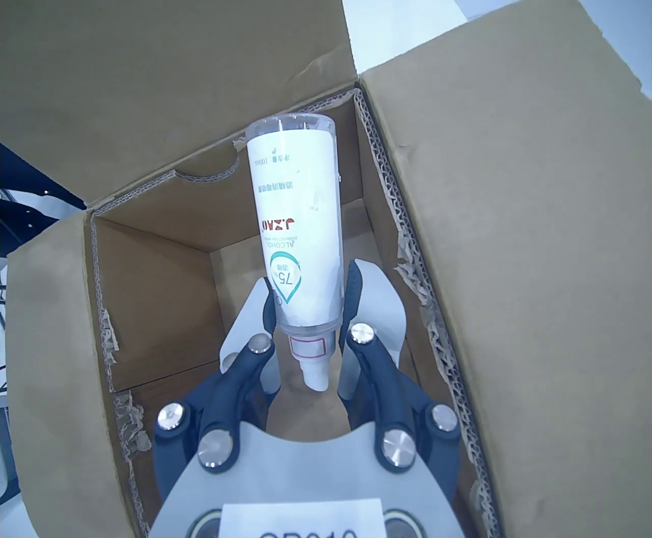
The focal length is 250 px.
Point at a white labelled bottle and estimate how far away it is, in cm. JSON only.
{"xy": [295, 228], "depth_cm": 9.4}
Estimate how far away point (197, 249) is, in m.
0.309
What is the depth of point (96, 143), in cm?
15.3
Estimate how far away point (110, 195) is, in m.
0.187
